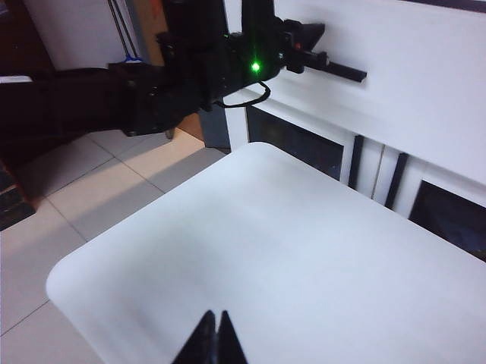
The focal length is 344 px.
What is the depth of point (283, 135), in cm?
73.6
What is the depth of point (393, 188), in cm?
58.1
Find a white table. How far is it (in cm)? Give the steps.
Pixel: (289, 259)
Edges: (70, 253), (469, 253)
Span in pixels = 469 − 70 = 399 px
True span ≈ 60.5 cm
Distance = focal length × true span ÷ span in pixels = 344 × 60.5 ÷ 399 = 52.2 cm
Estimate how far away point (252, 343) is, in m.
0.43
